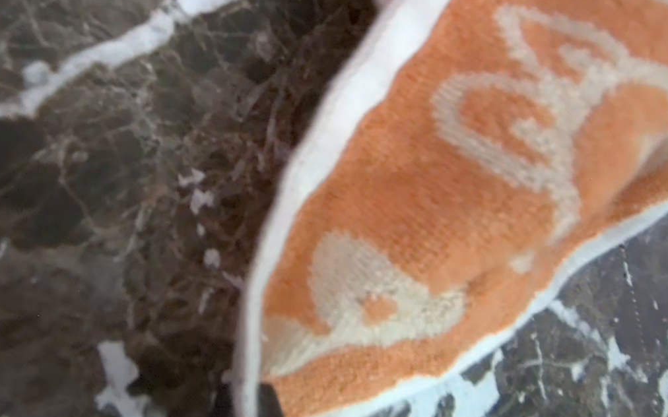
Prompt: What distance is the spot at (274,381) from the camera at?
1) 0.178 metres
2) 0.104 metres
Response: 2

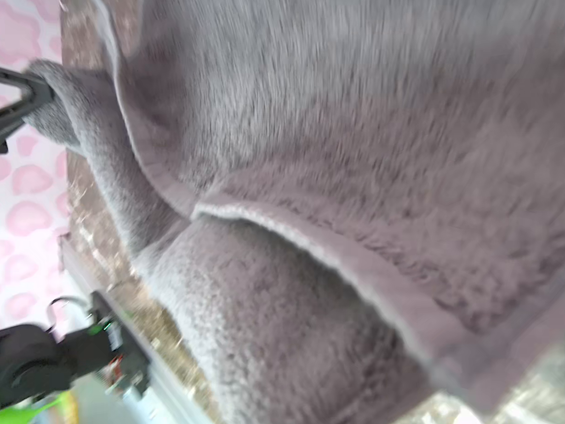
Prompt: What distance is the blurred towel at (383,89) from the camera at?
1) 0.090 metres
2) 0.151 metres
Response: 2

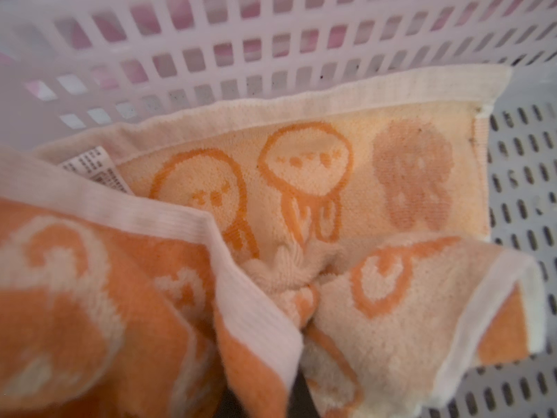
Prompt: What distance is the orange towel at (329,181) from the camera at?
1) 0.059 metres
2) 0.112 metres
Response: 2

